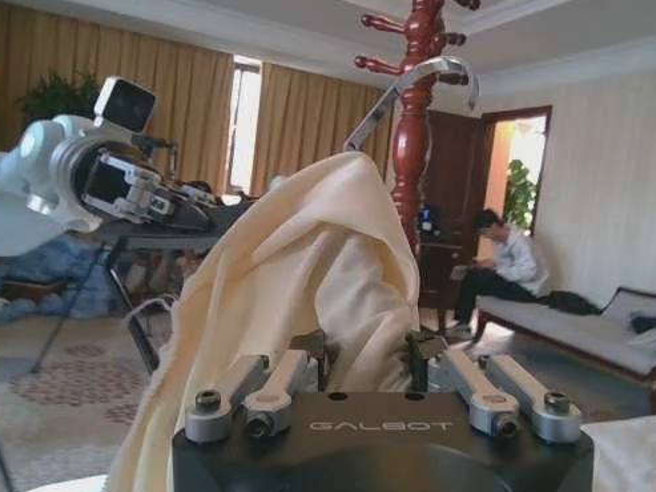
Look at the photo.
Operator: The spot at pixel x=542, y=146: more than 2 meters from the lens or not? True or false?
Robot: true
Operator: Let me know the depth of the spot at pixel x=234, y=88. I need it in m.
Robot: 5.29 meters
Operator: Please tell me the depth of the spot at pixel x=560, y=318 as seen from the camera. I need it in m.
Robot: 3.72 meters
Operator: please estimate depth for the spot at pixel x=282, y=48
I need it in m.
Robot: 4.76 meters
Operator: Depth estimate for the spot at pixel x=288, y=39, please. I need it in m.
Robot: 4.77 meters
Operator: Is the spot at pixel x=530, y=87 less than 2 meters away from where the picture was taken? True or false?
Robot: false
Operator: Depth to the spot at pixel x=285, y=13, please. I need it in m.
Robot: 4.40 meters
